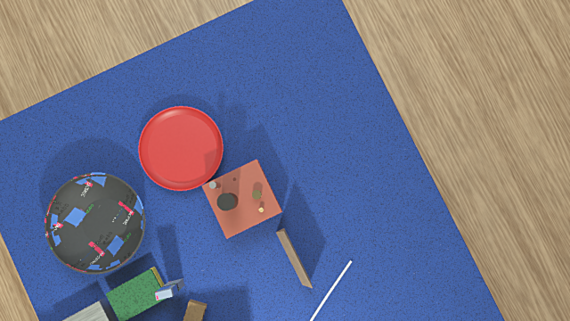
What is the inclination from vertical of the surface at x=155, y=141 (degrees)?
~90°
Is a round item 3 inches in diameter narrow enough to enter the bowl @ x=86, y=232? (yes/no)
yes
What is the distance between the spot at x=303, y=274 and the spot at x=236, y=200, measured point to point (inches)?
~7 inches
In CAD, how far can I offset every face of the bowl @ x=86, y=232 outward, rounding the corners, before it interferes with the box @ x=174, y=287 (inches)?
~3 inches
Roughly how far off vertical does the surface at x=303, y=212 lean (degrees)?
~90°
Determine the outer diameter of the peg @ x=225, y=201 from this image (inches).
~1 inch
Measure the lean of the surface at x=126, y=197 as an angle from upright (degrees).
~53°
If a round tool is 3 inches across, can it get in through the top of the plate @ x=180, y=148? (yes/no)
yes
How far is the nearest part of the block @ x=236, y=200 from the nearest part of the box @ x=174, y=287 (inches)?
~4 inches
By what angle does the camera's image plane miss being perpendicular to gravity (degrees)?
~4°
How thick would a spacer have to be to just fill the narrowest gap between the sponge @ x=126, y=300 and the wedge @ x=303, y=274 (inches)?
~9 inches
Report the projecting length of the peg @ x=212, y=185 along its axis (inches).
~2 inches
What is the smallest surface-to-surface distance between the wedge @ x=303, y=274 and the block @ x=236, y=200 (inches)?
~1 inch
